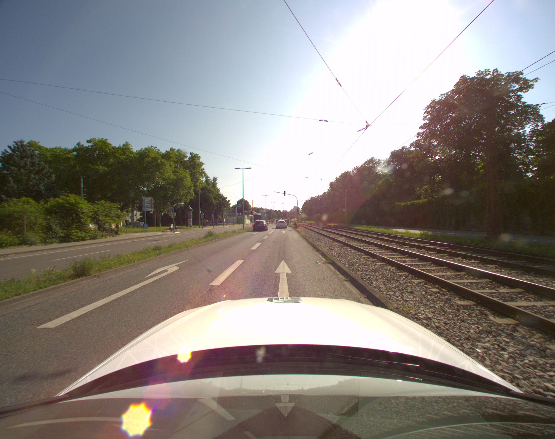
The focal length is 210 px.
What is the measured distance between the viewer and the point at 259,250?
10724 millimetres

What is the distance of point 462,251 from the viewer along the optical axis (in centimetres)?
915

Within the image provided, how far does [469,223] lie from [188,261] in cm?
2050

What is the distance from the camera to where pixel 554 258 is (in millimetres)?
6895

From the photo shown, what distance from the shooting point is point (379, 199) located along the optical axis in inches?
1204

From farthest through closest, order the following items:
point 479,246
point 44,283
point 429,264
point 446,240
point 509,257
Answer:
point 446,240 > point 479,246 > point 509,257 > point 429,264 > point 44,283

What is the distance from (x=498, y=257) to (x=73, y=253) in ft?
67.0

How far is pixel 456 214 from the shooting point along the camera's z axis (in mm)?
17388

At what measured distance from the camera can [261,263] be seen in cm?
758

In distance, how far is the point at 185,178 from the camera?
47.9 metres

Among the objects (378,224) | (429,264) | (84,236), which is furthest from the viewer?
(378,224)

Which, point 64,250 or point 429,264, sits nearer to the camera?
point 429,264

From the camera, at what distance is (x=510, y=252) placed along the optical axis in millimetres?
8233

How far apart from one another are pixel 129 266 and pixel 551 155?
79.3ft

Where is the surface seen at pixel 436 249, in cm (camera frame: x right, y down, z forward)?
(665, 132, 893)

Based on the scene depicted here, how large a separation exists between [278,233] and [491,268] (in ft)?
61.4

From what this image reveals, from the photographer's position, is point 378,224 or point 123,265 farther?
point 378,224

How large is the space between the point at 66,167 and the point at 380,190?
2548 inches

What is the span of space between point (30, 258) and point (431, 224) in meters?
29.2

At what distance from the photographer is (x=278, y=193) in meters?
36.8

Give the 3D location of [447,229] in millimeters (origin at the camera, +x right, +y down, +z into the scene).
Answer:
(14858, 1028, 18558)

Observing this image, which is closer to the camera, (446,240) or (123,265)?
(123,265)

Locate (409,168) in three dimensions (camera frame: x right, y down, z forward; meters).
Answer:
(23.02, -8.84, 37.32)
